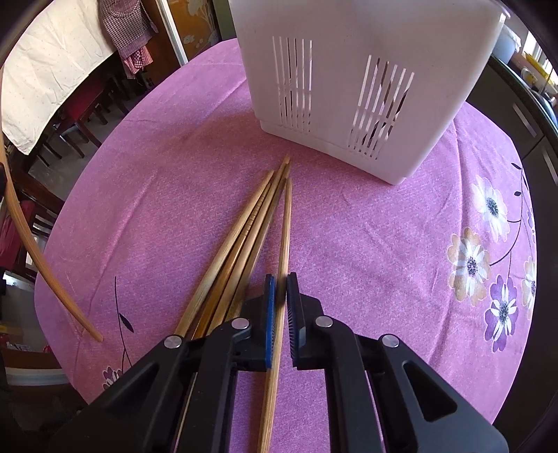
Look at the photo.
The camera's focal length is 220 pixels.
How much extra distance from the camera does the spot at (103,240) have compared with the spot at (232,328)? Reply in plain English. Measured from the camera, the spot at (103,240) sits behind the spot at (232,328) by 7.5cm.
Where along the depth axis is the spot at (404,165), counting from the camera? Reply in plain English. Measured from the camera, the spot at (404,165) is 12.3cm away.
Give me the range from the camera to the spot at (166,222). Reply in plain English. The estimated depth of the spot at (166,222) from the camera is 15.4cm.
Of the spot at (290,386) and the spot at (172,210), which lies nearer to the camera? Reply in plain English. Measured from the camera, the closer of the spot at (290,386) and the spot at (172,210) is the spot at (290,386).
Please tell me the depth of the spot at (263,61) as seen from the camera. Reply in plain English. The distance from the camera to the spot at (263,61) is 10.2cm.
